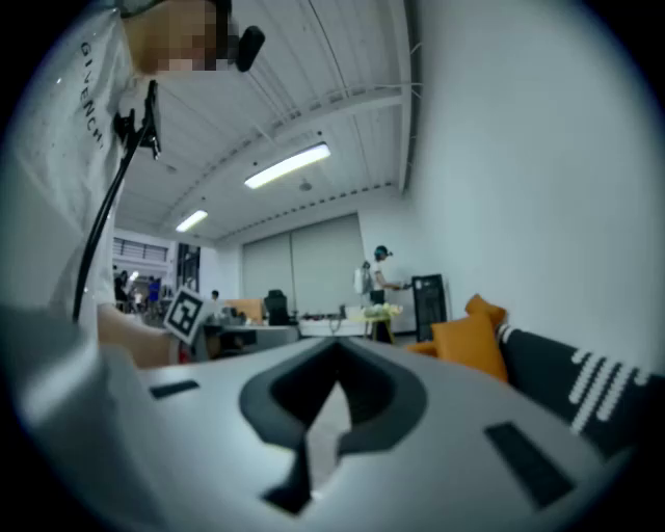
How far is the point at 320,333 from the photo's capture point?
9.919ft

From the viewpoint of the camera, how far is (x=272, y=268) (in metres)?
3.776

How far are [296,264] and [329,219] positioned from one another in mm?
1282

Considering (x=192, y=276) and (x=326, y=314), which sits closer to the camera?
(x=326, y=314)

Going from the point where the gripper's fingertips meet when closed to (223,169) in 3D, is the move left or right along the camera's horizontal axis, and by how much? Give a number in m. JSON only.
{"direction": "left", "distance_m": 1.549}

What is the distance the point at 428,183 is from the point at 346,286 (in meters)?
2.308

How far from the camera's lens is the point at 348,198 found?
318.4 cm

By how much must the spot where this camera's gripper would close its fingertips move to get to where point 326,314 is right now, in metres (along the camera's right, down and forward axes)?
(-0.222, 1.081, 3.084)

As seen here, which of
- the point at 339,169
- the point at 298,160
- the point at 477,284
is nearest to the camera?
the point at 477,284

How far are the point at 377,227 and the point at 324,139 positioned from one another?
1799mm

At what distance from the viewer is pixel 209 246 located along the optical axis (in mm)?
4143

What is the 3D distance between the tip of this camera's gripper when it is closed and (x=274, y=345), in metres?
0.109

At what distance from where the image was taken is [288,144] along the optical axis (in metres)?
1.720

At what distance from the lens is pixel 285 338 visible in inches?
6.99

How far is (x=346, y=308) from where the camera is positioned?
3.090m

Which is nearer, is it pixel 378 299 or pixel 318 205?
pixel 378 299

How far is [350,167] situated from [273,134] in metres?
1.321

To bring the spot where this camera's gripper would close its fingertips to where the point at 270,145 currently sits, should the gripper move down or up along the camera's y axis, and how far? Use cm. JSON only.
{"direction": "up", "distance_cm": 142.1}

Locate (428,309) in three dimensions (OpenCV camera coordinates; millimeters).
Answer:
(1143, 611, 1760)

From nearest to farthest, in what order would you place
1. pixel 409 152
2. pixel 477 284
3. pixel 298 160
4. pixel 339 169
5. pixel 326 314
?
1. pixel 477 284
2. pixel 298 160
3. pixel 409 152
4. pixel 339 169
5. pixel 326 314

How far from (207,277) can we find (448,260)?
255.83 inches

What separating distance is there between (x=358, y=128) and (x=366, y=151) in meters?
0.436

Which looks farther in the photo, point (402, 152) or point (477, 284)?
point (402, 152)

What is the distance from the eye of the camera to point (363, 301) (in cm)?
302.5

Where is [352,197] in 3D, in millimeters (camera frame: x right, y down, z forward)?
(318, -1325, 3160)

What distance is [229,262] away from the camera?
4148mm

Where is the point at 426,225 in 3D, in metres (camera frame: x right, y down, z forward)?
(1.361, -0.531, 2.183)
